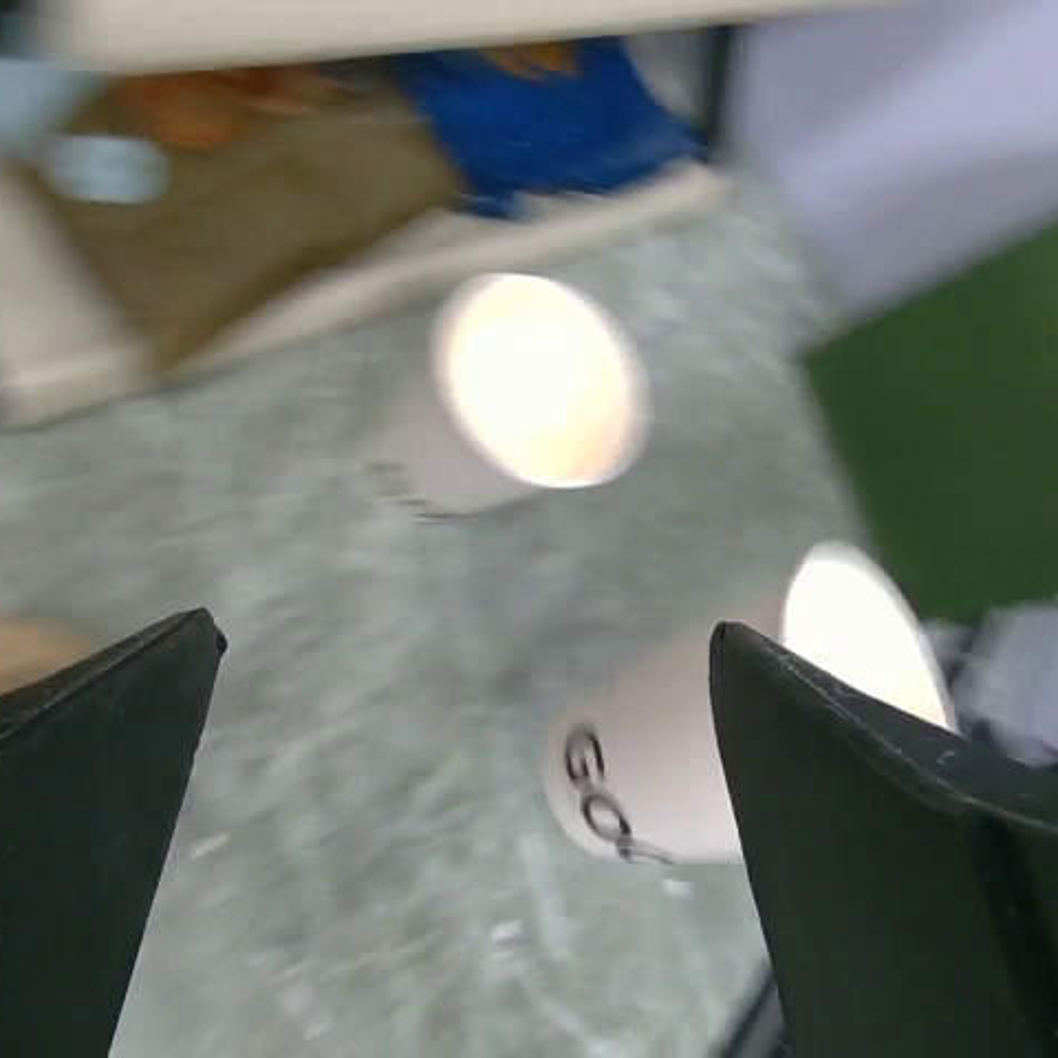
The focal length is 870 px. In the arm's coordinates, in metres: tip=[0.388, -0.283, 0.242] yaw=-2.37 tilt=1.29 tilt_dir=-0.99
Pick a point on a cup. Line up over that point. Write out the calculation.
Cup: pixel (527, 402)
Where the gripper would land: (159, 748)
Error right in the image ≈ 0.106 m
Error up in the image ≈ 0.138 m
Image right, in the arm's axes = (cos(yaw), sin(yaw)) = (cos(-2.37), sin(-2.37)) = (-0.717, -0.697)
Image up, in the arm's axes = (-sin(yaw), cos(yaw)) = (0.697, -0.717)
Move = error right × image right + error up × image up = 0.106 × (-0.717, -0.697) + 0.138 × (0.697, -0.717) = (0.020, -0.173) m
Goal = tip + move = (0.388, -0.283) + (0.020, -0.173) = (0.408, -0.456) m
Length of the move = √(0.020² + (-0.173)²) = 0.174 m
Lined up already (within 0.02 m)? 0.174 ≥ 0.02, so no
